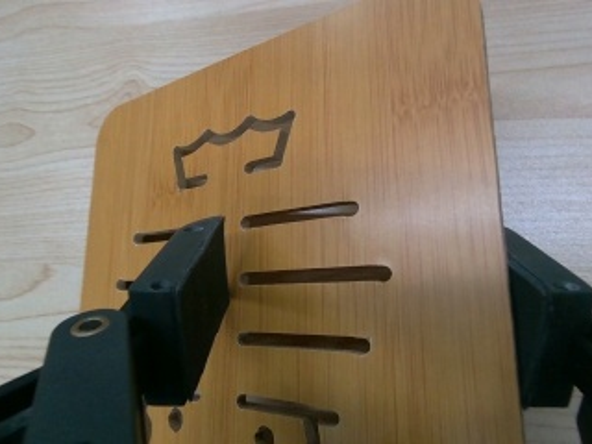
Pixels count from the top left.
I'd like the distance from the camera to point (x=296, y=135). 3.7 in
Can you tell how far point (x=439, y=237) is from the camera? 2.9 in
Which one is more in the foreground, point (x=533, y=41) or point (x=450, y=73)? point (x=450, y=73)
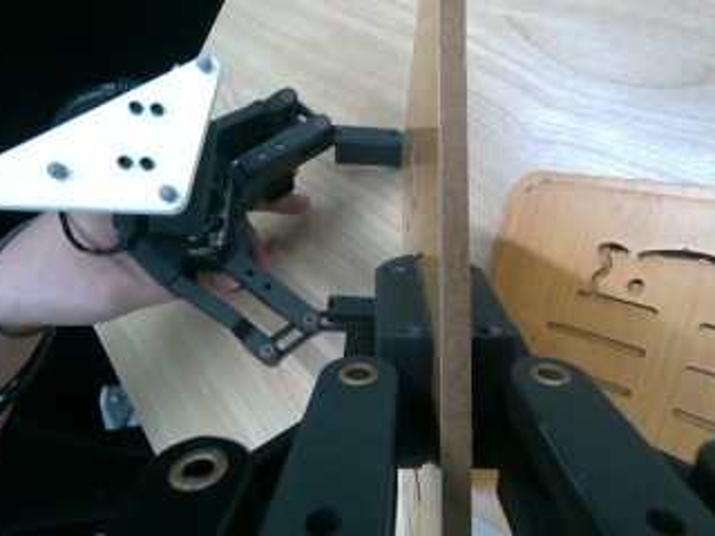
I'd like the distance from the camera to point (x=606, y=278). 6.9 in
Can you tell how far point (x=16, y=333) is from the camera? 10.3 in
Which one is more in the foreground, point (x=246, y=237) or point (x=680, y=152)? point (x=680, y=152)
